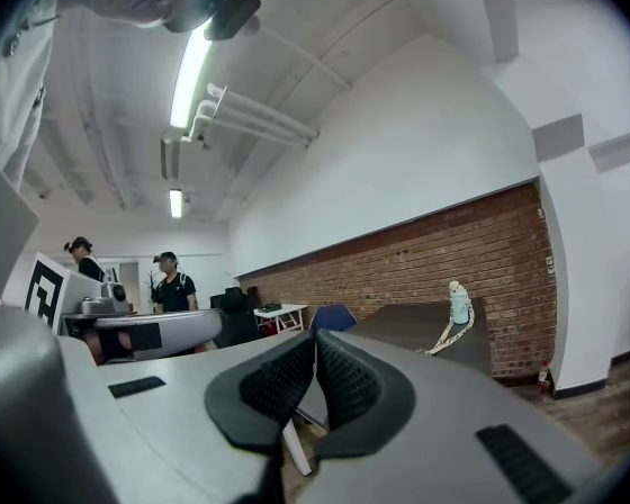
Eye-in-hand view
What distance is point (405, 200) from the camera at? Use a full sentence. Answer: Seen from the camera, point (405, 200) lies at a depth of 4.1ft.
Estimate the real-world distance between point (281, 117) and point (248, 248). Tell me briefly. Answer: Straight-line distance, point (281, 117) to point (248, 248): 9.0ft.
Relative to the camera, is point (317, 196) nearer than point (248, 248)? Answer yes or no. Answer: Yes
What distance separates point (208, 196) from the camera? Use a full sentence. Answer: From where the picture was taken, point (208, 196) is about 11.3ft away.
Please compute the straight-line distance between point (176, 123) and point (405, 200). Use a full sentence. Answer: The 3D distance between point (176, 123) and point (405, 200) comes to 8.2ft.
What's the camera depth reading for point (176, 123)? Use a full sentence. Answer: As far as I can tell, point (176, 123) is 4.2ft from the camera.
